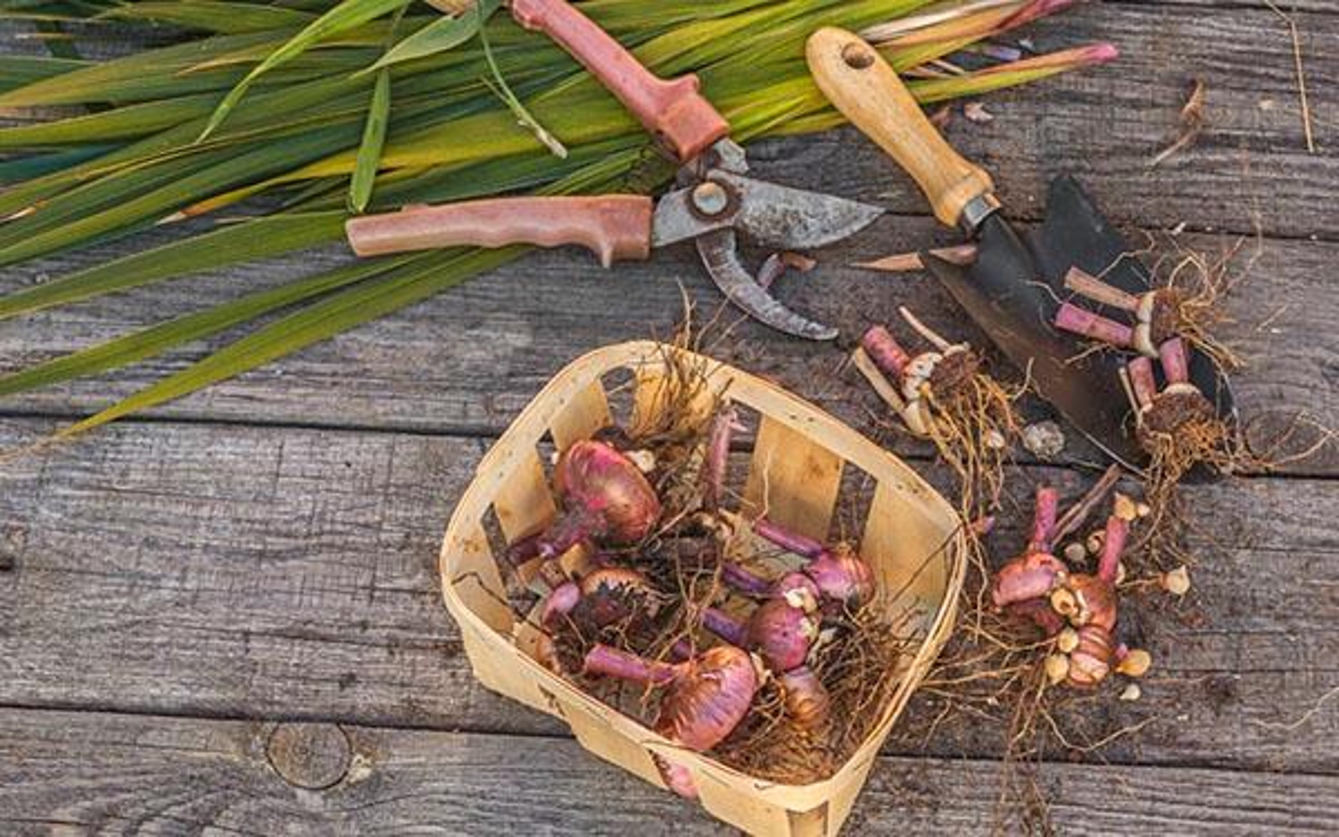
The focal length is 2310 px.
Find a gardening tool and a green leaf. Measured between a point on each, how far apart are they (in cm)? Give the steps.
Gardening tool: at (1005, 257), depth ≈ 92.4 cm
Green leaf: at (311, 329), depth ≈ 91.9 cm
Gap in the image plane ≈ 27.8 cm
Depth gap = 92.4 - 91.9 = 0.5 cm
Straight-line distance = √(gap in the image plane² + depth gap²) = √(27.8² + 0.5²) = 27.8 cm
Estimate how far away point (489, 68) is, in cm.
93.7
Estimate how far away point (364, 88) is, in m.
0.935
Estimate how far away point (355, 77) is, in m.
0.919
